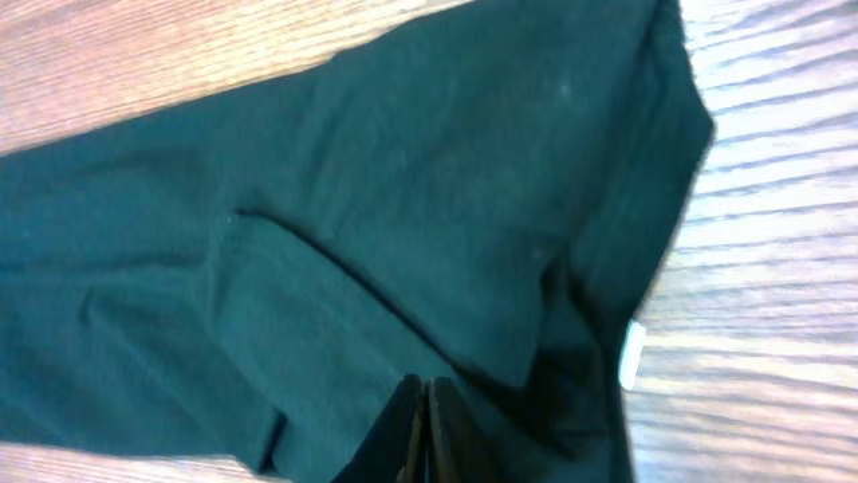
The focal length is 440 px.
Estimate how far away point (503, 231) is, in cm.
15.8
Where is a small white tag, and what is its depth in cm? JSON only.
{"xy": [636, 333], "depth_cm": 17.3}
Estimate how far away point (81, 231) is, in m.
0.265
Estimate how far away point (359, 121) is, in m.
0.178
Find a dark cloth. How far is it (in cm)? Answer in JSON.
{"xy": [385, 216], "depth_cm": 17.2}
